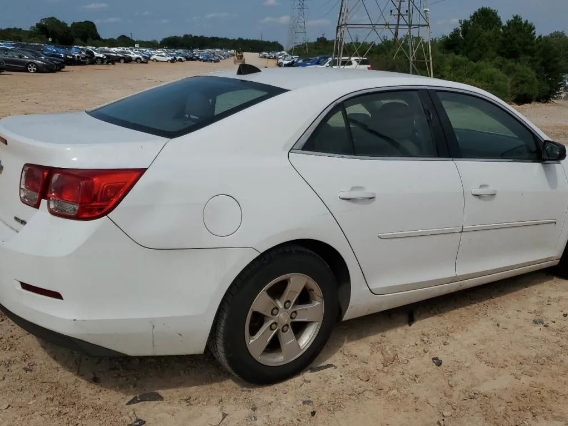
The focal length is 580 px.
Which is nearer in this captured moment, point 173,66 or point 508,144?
point 508,144

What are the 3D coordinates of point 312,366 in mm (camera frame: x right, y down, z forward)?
(167, 882, 3352)

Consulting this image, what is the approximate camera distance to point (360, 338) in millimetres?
3719

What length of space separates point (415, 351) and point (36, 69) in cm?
4020

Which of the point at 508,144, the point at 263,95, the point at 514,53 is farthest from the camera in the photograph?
the point at 514,53

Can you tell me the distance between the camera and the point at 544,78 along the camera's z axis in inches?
1503

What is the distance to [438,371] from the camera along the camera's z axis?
132 inches

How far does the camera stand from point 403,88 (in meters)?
3.63

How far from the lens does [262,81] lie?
3.43 metres

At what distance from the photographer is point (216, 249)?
8.79ft

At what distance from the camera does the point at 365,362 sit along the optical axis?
3434 mm

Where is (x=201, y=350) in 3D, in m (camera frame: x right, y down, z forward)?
(-0.40, 0.67, 2.84)

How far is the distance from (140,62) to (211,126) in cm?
7506

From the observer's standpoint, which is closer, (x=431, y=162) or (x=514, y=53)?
(x=431, y=162)

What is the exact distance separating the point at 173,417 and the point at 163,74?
140 feet

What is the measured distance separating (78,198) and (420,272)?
6.73ft

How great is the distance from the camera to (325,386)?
124 inches

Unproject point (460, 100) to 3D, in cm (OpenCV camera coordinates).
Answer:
(120, -76, 390)

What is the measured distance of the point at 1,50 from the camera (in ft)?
130

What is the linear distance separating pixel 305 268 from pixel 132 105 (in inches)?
59.5

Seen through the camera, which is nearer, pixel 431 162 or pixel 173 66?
pixel 431 162

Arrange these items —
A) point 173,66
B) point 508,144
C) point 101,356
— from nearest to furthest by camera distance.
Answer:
point 101,356 < point 508,144 < point 173,66

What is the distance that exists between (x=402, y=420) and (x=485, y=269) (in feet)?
4.73
